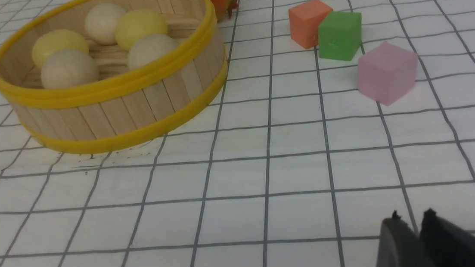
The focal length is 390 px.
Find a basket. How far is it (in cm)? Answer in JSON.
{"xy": [116, 102], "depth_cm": 31.5}
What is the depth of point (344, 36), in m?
0.375
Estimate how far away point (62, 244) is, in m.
0.284
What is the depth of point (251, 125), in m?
0.343
